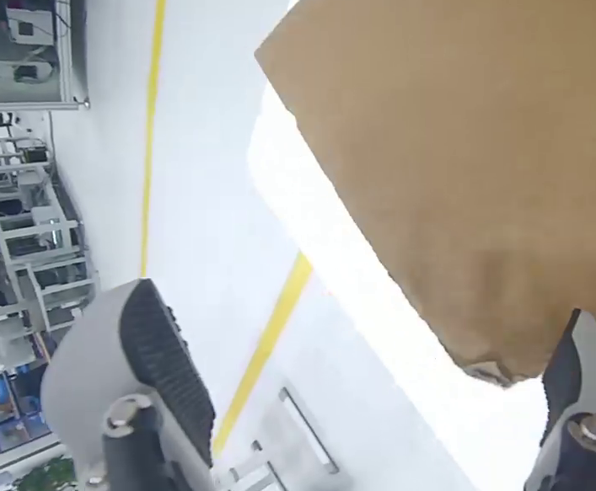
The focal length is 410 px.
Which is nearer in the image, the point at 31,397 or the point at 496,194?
the point at 496,194

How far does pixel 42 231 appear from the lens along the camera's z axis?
4561mm

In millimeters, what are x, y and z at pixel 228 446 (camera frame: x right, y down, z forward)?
(-519, 1457, 2881)

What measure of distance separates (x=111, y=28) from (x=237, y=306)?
6.031 feet

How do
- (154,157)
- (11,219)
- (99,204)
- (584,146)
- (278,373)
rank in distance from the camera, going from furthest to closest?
(11,219)
(99,204)
(154,157)
(278,373)
(584,146)

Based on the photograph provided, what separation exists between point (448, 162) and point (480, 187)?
0.01m

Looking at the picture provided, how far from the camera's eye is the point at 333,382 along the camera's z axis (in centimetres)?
162.2

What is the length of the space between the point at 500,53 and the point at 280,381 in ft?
6.57

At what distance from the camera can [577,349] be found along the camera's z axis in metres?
0.09

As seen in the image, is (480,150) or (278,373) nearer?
(480,150)

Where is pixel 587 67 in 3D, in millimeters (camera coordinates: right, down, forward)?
(90, -57, 117)

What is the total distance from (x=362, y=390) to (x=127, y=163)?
234.2 cm

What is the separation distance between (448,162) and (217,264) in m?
2.19

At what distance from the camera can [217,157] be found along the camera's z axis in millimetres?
1994

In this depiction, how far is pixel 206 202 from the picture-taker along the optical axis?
86.23 inches

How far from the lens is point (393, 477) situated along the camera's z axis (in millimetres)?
1442

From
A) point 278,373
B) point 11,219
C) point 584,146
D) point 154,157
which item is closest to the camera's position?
point 584,146

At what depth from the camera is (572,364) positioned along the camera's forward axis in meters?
0.09

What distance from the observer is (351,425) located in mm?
1588

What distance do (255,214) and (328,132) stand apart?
169.2cm

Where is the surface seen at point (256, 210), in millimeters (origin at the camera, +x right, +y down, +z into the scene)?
(-172, -145, 1814)

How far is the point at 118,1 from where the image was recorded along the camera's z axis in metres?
2.51

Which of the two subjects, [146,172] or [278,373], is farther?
[146,172]
